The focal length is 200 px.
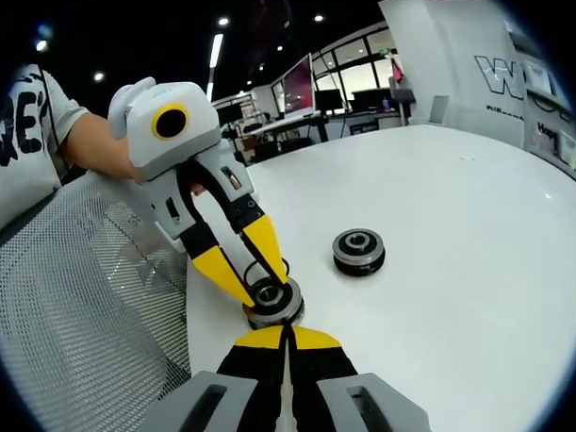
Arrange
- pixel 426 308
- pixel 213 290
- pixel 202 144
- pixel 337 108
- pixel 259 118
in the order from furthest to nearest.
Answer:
pixel 259 118 → pixel 337 108 → pixel 213 290 → pixel 202 144 → pixel 426 308

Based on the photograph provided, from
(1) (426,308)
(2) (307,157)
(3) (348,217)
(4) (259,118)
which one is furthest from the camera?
(4) (259,118)

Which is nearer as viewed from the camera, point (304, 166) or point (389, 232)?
point (389, 232)

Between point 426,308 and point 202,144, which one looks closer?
point 426,308

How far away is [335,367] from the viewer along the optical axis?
0.06 metres

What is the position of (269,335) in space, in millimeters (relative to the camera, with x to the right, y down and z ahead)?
(-10, 60, 88)

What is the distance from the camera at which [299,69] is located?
654 mm

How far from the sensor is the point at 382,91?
2.49 metres

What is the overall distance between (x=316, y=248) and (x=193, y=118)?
155 mm

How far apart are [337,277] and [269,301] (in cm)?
5.9

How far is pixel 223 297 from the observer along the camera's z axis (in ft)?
0.52

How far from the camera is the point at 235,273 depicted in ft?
0.41

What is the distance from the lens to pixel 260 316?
115 mm

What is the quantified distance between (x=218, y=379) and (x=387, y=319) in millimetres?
107

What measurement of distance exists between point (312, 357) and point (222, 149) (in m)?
0.16

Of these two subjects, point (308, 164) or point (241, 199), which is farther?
point (308, 164)

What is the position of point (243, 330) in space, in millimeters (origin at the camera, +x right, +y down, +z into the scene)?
(-32, 82, 125)

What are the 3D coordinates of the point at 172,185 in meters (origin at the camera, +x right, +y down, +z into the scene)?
(-0.090, -0.025, 0.137)

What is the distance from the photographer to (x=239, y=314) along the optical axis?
0.455ft

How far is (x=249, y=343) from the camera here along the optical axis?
8.0 cm

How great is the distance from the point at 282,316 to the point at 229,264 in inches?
1.88

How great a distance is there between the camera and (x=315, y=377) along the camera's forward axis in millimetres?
57
